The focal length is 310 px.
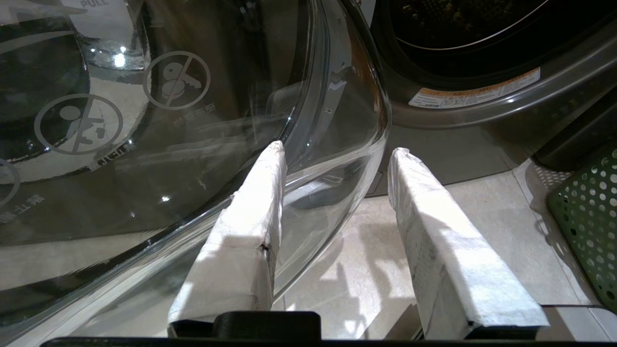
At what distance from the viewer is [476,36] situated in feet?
1.926

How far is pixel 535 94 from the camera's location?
0.572 m

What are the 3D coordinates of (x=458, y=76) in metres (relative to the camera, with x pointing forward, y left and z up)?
(0.539, -0.262, 0.174)

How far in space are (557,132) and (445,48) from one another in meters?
0.384

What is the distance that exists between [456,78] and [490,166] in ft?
1.188

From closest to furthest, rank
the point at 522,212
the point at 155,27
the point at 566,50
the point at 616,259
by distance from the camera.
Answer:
the point at 155,27
the point at 566,50
the point at 616,259
the point at 522,212

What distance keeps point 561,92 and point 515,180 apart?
35.6cm

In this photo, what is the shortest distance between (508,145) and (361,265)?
17.17 inches

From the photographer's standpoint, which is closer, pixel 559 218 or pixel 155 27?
pixel 155 27

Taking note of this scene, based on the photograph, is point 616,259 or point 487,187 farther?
point 487,187

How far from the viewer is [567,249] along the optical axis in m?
0.769

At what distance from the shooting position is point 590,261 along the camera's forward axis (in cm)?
71.2

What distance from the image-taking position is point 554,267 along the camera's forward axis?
750 millimetres

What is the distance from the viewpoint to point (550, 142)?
815 mm

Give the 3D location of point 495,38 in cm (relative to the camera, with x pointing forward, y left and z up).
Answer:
(57.6, -34.9, 25.7)

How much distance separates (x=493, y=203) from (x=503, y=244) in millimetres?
111

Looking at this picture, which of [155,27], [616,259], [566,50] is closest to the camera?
[155,27]

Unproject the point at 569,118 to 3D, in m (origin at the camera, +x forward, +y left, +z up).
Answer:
(0.671, -0.566, 0.128)

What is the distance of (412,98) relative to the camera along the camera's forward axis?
551 mm

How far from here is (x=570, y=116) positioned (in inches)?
26.09

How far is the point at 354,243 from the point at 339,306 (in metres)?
0.151

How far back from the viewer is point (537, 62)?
0.538 m

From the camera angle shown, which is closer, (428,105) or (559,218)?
(428,105)
